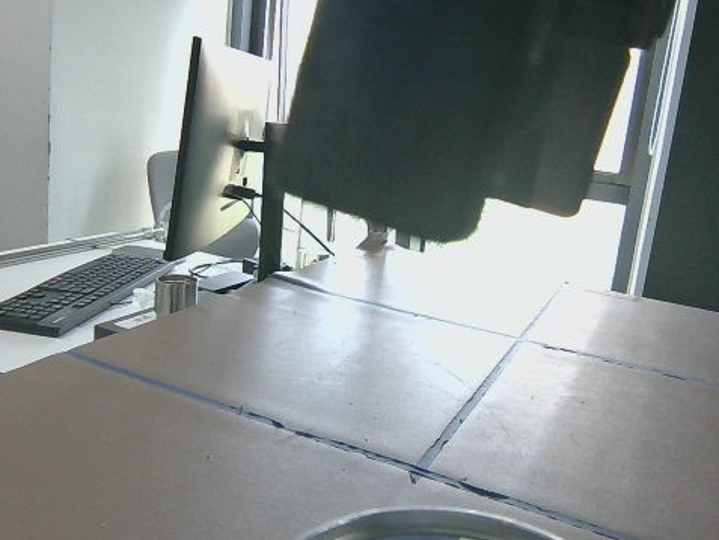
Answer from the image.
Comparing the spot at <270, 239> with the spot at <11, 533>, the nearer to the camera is the spot at <11, 533>.
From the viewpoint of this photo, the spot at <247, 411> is 0.660 m away.
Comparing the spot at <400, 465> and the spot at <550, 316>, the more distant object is the spot at <550, 316>.
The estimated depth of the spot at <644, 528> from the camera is 0.533 m.
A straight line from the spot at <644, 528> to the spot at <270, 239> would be 0.836 m long.
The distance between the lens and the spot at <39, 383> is 0.666 m.
